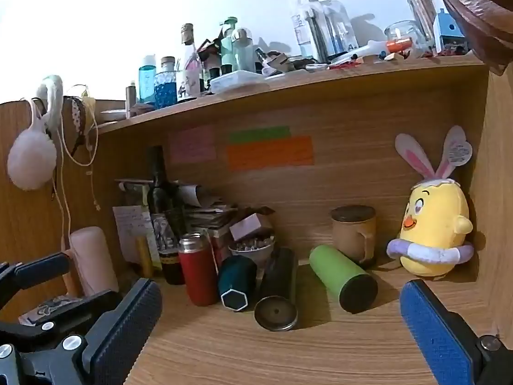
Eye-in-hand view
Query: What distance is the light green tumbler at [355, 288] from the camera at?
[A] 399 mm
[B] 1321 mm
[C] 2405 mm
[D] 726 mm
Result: A
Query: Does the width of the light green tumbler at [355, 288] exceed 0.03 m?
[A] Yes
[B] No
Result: A
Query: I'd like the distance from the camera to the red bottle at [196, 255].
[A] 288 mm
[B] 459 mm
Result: B
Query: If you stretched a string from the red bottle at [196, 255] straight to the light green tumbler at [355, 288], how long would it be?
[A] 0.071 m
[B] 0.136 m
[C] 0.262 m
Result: C
